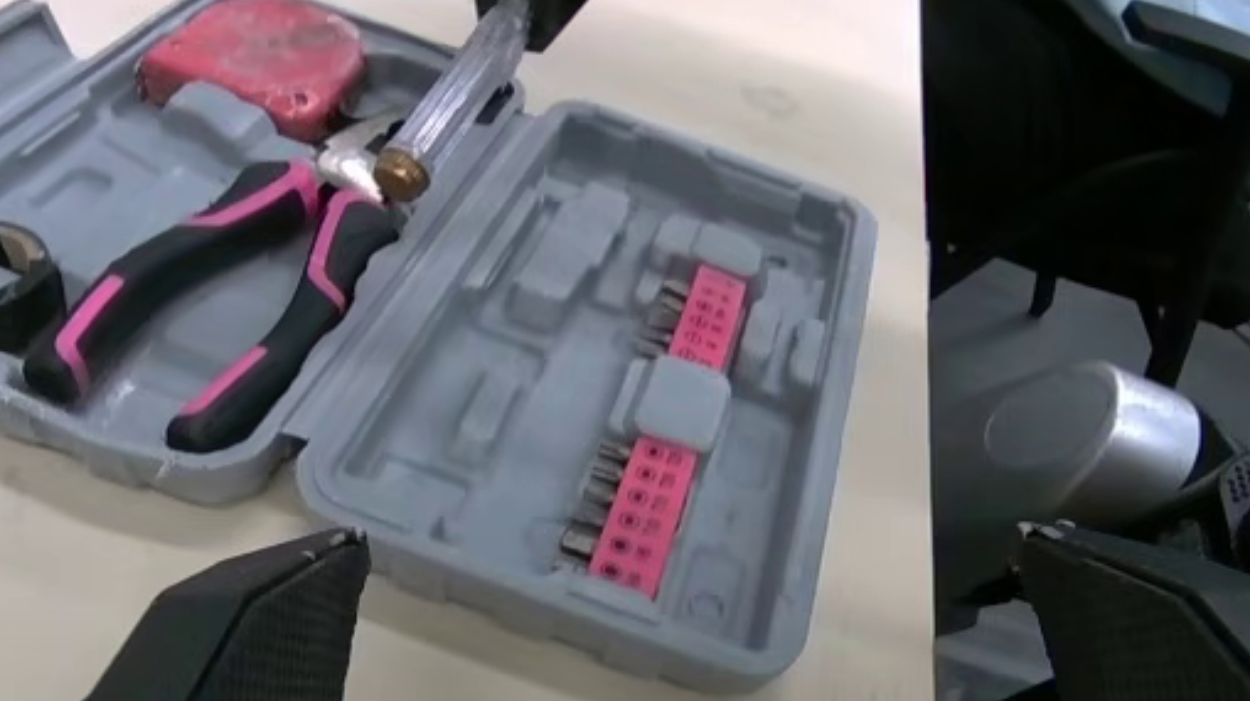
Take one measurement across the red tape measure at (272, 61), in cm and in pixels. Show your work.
Actual size ~ 6.1 cm
Endpoints: (167, 34), (360, 85)
Size in pixels = sqrt((360 - 167)**2 + (85 - 34)**2) = 200 px
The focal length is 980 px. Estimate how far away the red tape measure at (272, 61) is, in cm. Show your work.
Distance = focal length * actual size / size in pixels = 980 * 6.1 / 200 = 29.9 cm
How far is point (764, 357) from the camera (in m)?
0.269
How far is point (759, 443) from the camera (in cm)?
25.6
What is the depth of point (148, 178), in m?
0.273
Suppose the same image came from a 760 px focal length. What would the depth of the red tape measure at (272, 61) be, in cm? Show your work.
Distance = focal length * actual size / size in pixels = 760 * 6.1 / 200 = 23.2 cm
